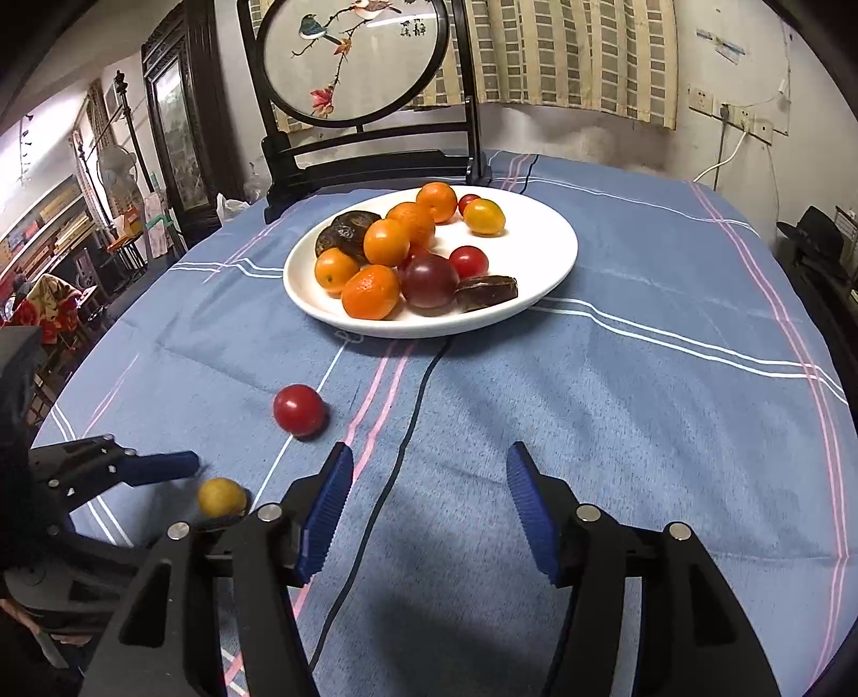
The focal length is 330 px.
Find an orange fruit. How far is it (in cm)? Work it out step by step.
Location: (370, 294)
Edge pixels: (342, 292), (399, 292)
Span in pixels = 399 - 342 = 57 px
Physical span ≈ 3.9 cm
Depth = focal length * physical span / span in pixels = 330 * 3.9 / 57 = 22.6 cm
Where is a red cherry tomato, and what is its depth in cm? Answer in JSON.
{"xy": [299, 407], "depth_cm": 17.1}
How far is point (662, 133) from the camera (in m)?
0.630
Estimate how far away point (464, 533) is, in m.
0.137
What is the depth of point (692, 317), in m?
0.208
